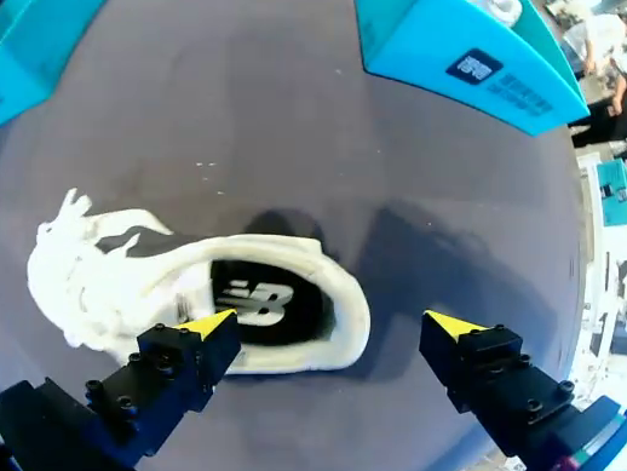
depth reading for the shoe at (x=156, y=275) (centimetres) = 11.3
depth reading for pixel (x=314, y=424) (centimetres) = 21.2
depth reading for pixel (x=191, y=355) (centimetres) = 7.4
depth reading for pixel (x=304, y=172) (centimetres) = 22.0
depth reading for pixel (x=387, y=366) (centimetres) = 23.1
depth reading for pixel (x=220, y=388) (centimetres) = 19.6
